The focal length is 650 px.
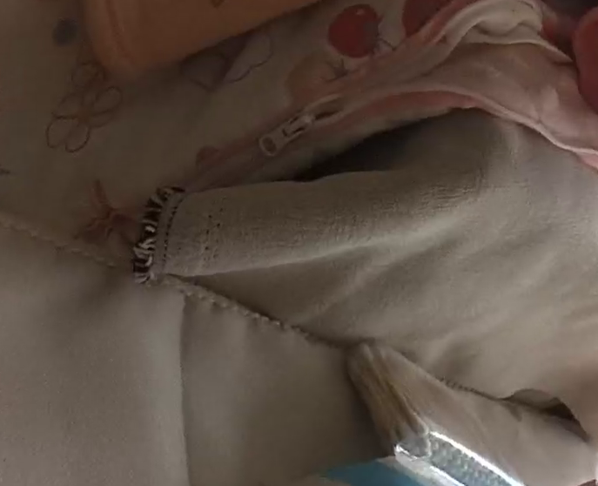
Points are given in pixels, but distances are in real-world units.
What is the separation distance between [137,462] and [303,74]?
5.74 inches

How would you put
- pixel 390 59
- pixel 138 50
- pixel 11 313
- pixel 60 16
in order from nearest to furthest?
pixel 11 313
pixel 390 59
pixel 138 50
pixel 60 16

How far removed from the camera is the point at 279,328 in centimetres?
27.6

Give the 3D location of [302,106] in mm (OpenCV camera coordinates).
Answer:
(0, -48, 229)

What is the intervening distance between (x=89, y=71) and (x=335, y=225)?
15.0 cm

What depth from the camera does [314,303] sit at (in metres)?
0.264

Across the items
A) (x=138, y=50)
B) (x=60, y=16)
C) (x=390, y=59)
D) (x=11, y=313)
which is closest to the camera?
(x=11, y=313)

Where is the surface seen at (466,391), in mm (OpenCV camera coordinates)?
(92, 81, 343)

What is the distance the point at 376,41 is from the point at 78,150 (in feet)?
0.432

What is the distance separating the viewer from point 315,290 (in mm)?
256

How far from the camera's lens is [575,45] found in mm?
237

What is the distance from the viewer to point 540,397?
1.214ft

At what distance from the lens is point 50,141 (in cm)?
27.5

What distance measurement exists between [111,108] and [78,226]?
0.054 meters

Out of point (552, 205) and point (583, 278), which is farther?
point (583, 278)

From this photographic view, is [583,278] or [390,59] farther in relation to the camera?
[583,278]

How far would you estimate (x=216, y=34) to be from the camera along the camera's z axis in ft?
0.813

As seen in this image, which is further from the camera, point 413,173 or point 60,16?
point 60,16

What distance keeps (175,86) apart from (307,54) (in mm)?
61

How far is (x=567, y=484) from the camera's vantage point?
1.191 feet

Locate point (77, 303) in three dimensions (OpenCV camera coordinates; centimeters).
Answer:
(-7.8, 1.9, 22.0)

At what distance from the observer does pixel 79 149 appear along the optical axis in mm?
269

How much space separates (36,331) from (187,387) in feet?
0.197
